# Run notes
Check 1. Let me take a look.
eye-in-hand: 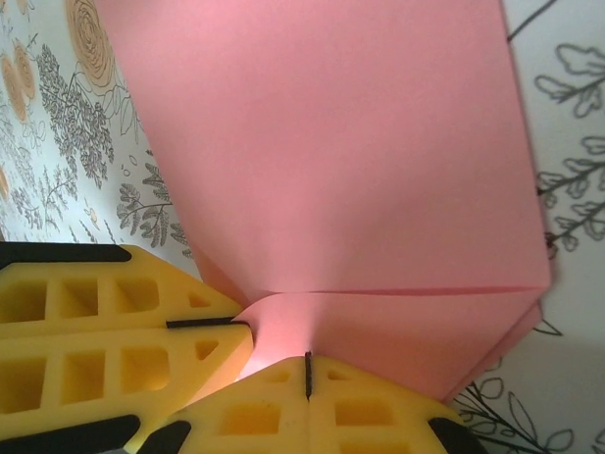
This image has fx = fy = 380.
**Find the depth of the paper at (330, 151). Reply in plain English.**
About 2.8 inches.

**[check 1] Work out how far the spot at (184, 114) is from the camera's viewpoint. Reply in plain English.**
4.0 inches or so.

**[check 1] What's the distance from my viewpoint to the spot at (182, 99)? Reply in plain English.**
Around 4.0 inches.

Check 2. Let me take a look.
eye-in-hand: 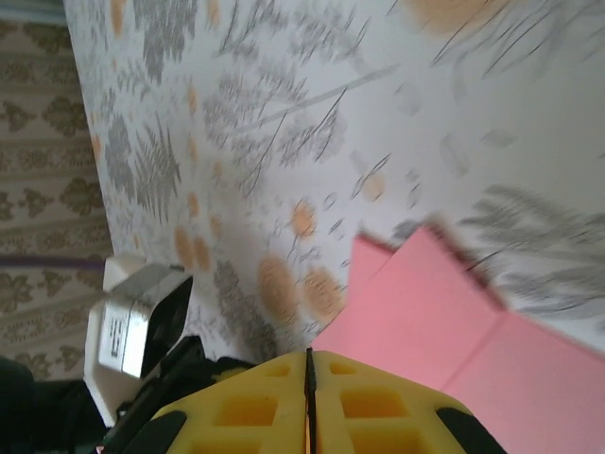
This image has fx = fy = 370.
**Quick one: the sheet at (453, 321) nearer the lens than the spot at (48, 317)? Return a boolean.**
true

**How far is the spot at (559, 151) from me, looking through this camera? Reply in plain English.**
3.5 inches, roughly.

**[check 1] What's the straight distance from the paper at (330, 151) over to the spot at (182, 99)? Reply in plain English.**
They're about 2.0 inches apart.

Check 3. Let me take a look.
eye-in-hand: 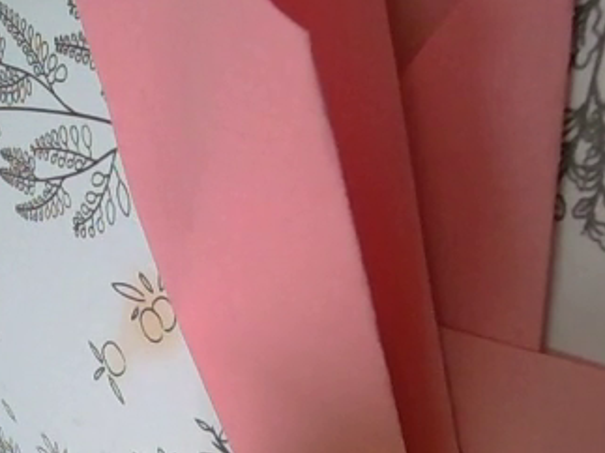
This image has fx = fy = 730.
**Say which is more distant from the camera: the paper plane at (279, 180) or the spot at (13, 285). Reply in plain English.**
Farther: the spot at (13, 285)

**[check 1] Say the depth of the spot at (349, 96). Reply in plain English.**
Roughly 2.6 inches.

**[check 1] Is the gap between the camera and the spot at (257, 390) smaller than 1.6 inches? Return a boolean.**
false

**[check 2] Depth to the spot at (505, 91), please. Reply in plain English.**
3.8 inches from the camera.

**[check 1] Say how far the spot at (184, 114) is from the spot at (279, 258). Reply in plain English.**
Just about 1.8 inches.

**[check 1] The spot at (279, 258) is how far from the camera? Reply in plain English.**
It's 3.6 inches away.

